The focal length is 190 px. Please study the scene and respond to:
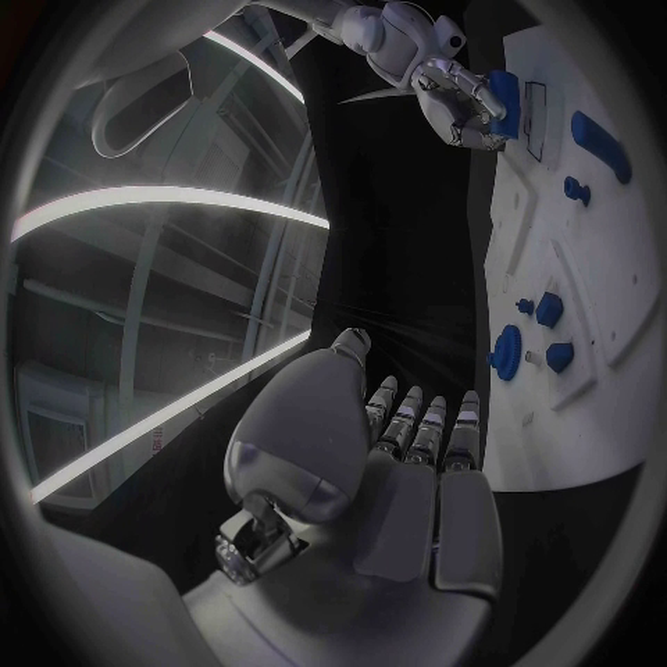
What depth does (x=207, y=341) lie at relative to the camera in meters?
2.05

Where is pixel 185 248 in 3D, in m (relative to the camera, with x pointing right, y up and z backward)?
(-1.675, 0.775, -1.601)

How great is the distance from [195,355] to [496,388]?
8.778ft

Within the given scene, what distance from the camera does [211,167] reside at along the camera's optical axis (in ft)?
5.49

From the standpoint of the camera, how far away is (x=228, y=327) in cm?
221.2

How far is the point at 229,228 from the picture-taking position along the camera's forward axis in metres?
1.96

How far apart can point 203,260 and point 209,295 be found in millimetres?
345

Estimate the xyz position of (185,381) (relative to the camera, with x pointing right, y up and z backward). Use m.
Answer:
(-1.933, -0.479, -1.918)

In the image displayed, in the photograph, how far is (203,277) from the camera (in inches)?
72.14

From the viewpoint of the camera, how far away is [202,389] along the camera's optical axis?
133.5 centimetres

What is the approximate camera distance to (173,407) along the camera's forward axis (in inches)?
43.13

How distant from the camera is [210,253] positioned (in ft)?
6.06

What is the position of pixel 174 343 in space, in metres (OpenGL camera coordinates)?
(-1.932, -0.086, -1.744)

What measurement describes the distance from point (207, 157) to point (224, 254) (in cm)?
106.6

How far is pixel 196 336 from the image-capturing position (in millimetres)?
1944
